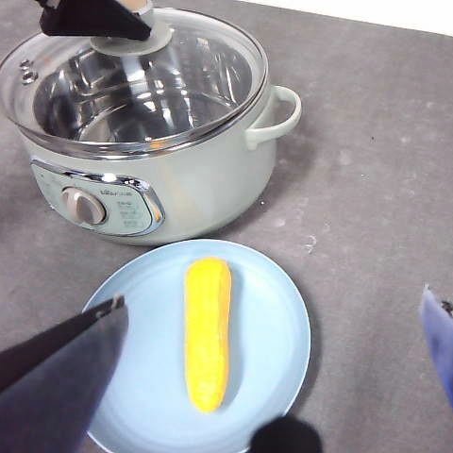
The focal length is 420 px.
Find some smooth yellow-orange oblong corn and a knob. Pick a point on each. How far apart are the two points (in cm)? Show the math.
Smooth yellow-orange oblong corn: pixel (209, 274), depth ≈ 37.2 cm
Knob: pixel (85, 209), depth ≈ 36.0 cm
Difference across the image ≈ 11.6 cm
Depth difference = 37.2 - 36.0 = 1.2 cm
Distance = √(difference across the image² + depth difference²) = √(11.6² + 1.2²) = 11.7 cm
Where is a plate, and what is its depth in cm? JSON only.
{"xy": [145, 414], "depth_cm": 33.3}
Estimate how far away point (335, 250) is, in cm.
43.3
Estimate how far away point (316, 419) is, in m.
0.334
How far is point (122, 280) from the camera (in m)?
0.393
